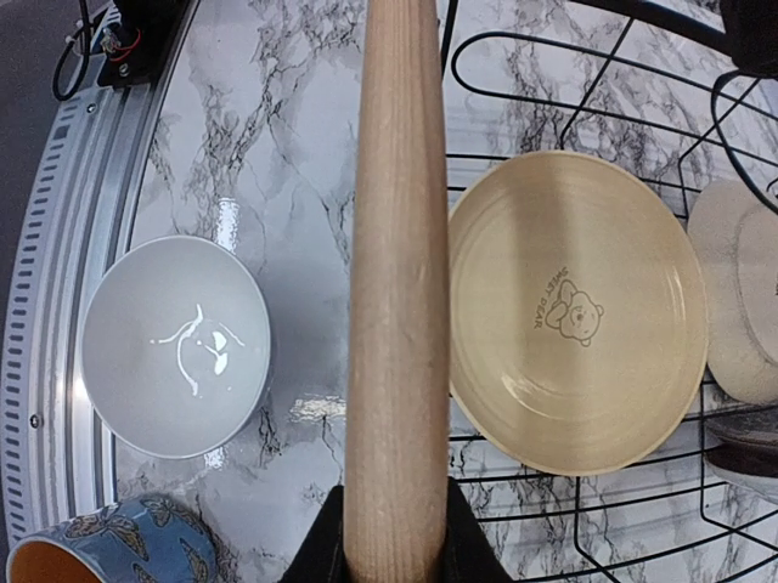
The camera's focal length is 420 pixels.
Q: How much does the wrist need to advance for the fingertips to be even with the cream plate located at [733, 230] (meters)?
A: roughly 0.174 m
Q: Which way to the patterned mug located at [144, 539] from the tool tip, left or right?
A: left
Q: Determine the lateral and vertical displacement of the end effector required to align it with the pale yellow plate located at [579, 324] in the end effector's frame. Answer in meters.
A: right 0.134 m, then down 0.052 m
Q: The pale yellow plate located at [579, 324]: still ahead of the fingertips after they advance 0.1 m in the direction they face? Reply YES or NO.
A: YES
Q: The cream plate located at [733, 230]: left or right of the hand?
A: right
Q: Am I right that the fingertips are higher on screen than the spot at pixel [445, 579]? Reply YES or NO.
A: YES
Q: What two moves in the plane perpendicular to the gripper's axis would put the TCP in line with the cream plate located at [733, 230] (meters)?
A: right 0.271 m, then up 0.021 m
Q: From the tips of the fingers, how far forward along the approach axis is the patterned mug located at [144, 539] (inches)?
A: roughly 1.2 in
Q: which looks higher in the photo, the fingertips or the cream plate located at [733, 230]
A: the cream plate located at [733, 230]
